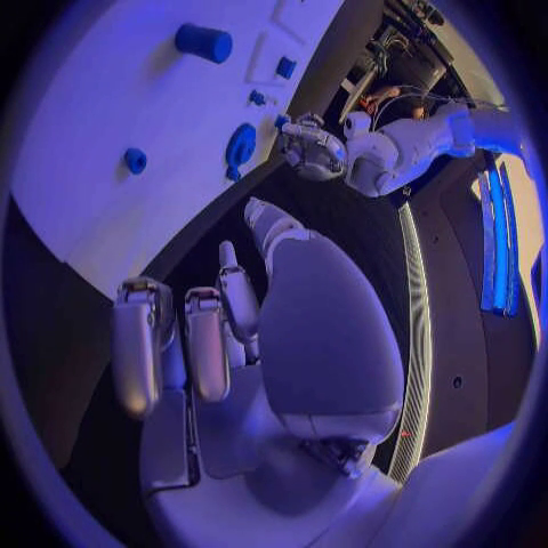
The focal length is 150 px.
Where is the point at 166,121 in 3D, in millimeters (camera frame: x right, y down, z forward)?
(-80, -94, 80)

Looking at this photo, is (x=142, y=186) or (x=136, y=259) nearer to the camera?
(x=142, y=186)

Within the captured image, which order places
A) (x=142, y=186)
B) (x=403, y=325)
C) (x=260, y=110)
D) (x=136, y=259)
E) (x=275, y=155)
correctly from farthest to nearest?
(x=403, y=325), (x=275, y=155), (x=260, y=110), (x=136, y=259), (x=142, y=186)

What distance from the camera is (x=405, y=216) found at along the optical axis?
158.2 cm

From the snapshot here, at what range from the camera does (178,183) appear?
0.147 metres

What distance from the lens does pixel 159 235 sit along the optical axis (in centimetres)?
16.7

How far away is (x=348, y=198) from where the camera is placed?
3.969 ft

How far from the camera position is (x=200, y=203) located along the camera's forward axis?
219 millimetres

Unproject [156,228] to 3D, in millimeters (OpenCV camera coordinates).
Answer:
(-138, -44, 155)

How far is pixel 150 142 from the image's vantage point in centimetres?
7.9

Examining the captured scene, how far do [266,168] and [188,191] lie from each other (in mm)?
300

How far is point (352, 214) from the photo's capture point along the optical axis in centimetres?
113.4

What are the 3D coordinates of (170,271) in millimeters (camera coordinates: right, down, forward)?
(-189, -5, 258)

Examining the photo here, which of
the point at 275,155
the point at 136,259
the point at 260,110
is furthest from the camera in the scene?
the point at 275,155

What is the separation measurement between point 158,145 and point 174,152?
0.025 metres

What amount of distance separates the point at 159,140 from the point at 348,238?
44.63 inches

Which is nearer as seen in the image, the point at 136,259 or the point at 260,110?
the point at 136,259

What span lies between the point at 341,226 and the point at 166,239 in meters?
1.095

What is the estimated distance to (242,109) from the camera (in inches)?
6.12

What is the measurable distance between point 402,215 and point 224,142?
2.488 m

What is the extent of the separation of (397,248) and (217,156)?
5.856ft

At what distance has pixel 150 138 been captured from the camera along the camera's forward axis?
76mm

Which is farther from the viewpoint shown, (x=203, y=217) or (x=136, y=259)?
(x=203, y=217)
